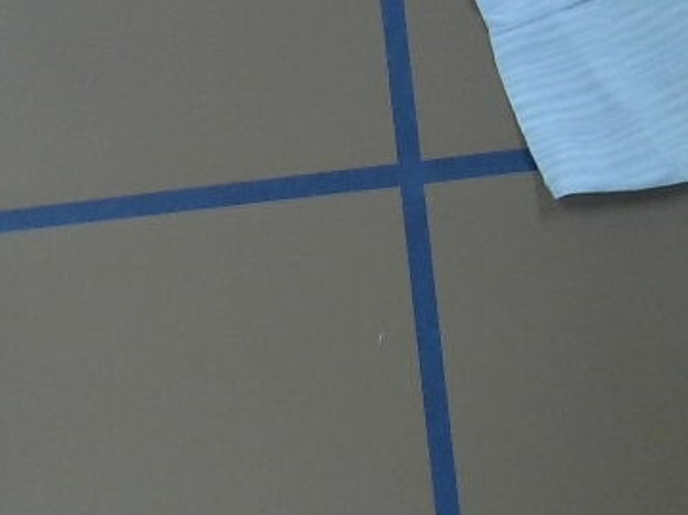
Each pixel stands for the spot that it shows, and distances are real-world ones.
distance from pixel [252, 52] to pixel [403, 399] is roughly 163 millimeters
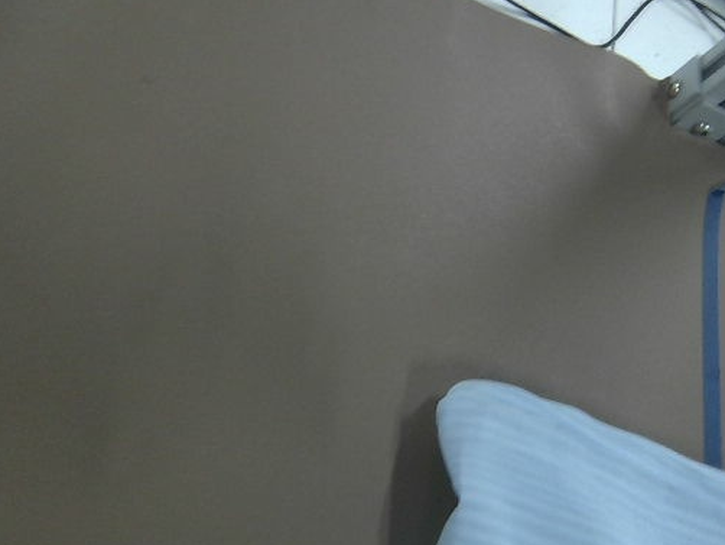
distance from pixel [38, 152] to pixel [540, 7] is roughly 404 millimeters
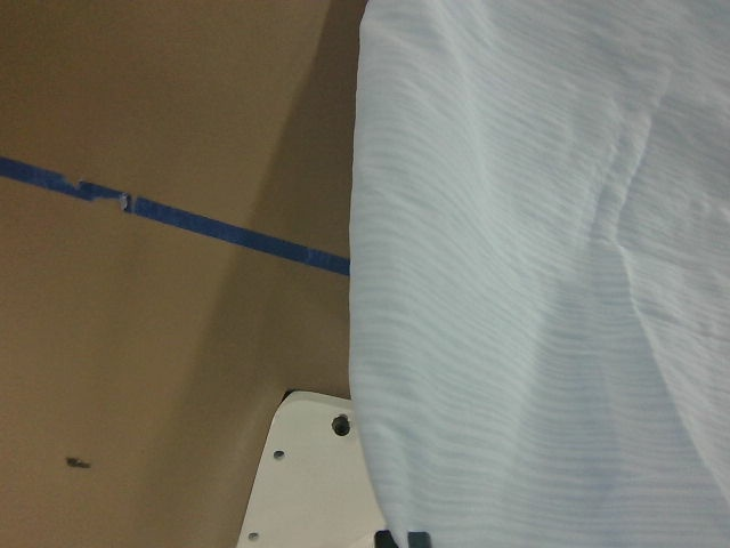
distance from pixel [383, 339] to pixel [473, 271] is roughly 77 millimeters
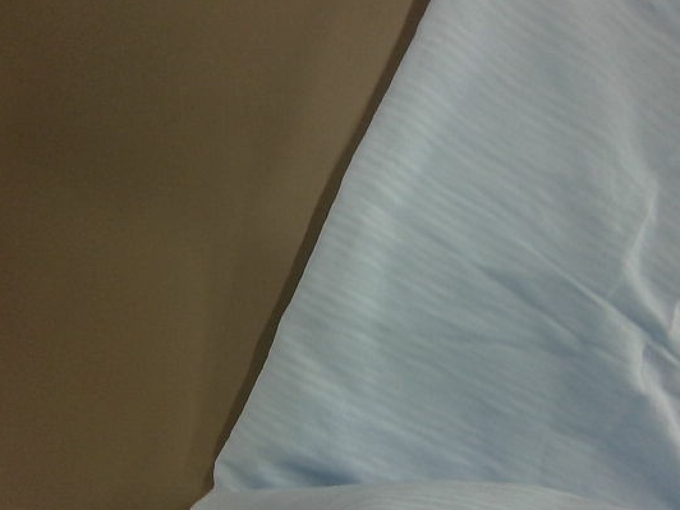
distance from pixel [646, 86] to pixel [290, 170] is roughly 194 millimeters
